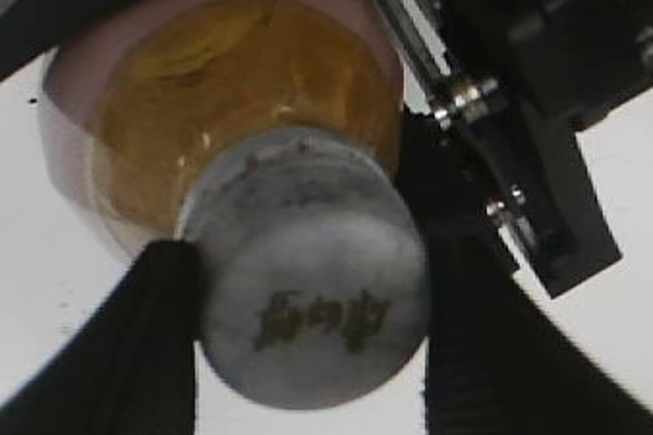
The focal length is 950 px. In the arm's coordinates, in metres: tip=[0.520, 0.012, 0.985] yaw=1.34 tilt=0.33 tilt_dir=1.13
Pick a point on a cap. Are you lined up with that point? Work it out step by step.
Cap: pixel (306, 287)
Spot straight below the gripper: (316, 314)
Error right in the image ≈ -0.004 m
Error up in the image ≈ 0.011 m
Image right, in the arm's axes = (cos(yaw), sin(yaw)) = (cos(1.34), sin(1.34)) = (0.229, 0.973)
Image up, in the arm's axes = (-sin(yaw), cos(yaw)) = (-0.973, 0.229)
Move = error right · image right + error up · image up = -0.004 · (0.229, 0.973) + 0.011 · (-0.973, 0.229) = (-0.012, -0.001) m
New position = tip + move = (0.520, 0.012) + (-0.012, -0.001) = (0.508, 0.011) m
Length of the move = √((-0.012)² + (-0.001)²) = 0.012 m
Lined up (within 0.02 m)? 0.012 < 0.02, so yes
